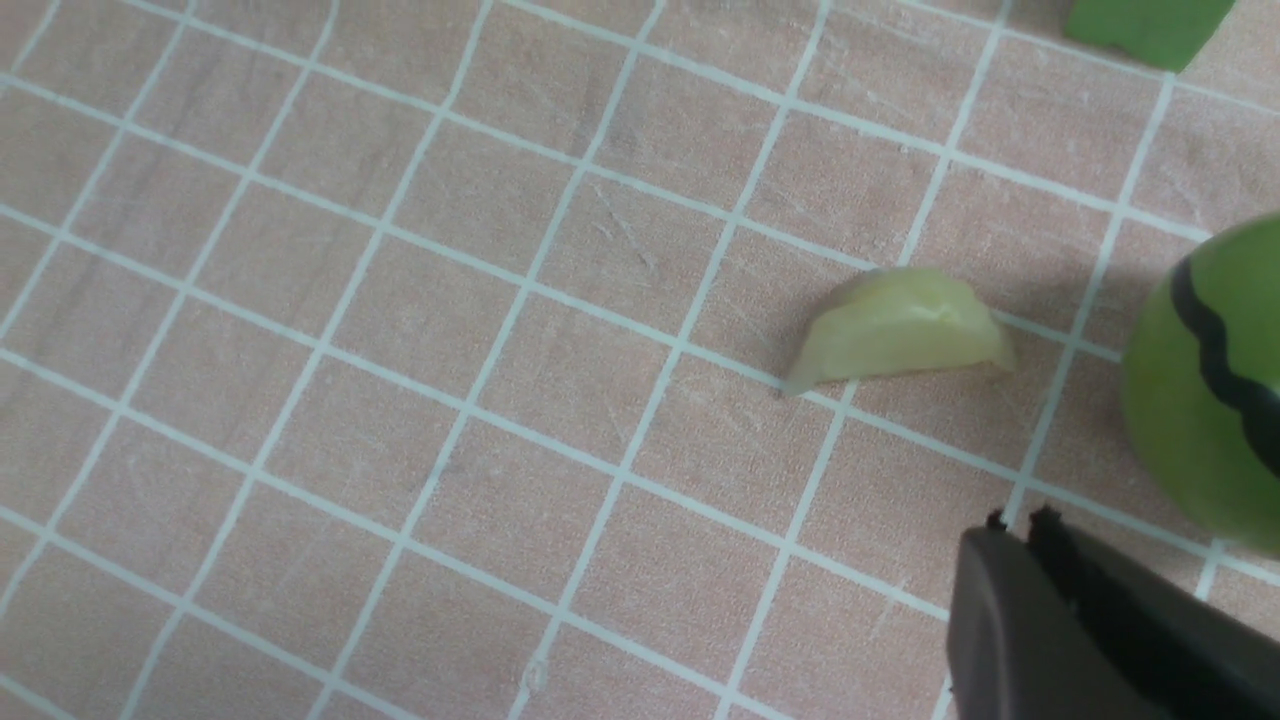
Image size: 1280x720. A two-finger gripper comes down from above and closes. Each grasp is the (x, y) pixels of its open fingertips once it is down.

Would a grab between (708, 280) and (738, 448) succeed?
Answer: No

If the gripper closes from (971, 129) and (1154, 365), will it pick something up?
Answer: No

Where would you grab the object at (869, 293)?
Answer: [[882, 243], [911, 417]]

